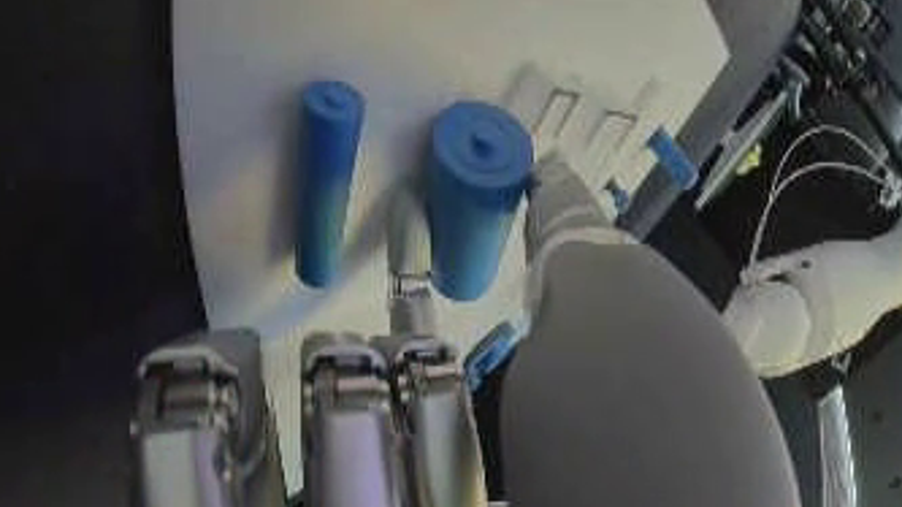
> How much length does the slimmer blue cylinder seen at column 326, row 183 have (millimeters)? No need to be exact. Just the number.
49
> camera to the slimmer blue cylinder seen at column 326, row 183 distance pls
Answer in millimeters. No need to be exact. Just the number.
79
